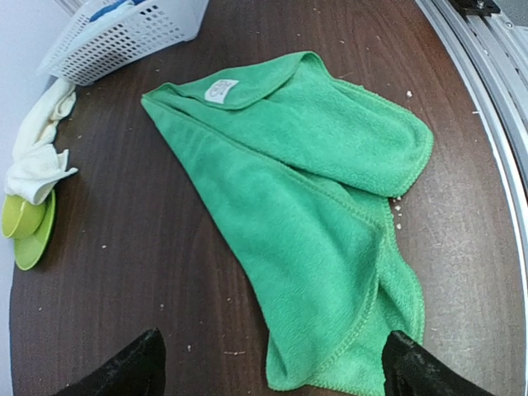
**Which image half, left or right, should the arm drop a lid in so it is on the other side from the part of the white basket @ (153, 25)?
(a) right
(b) left**
(a)

**If a marble started at the white basket @ (153, 25) and rolled straight toward the right edge of the photo, would it cross the photo's centre line?
(a) no
(b) yes**
(b)

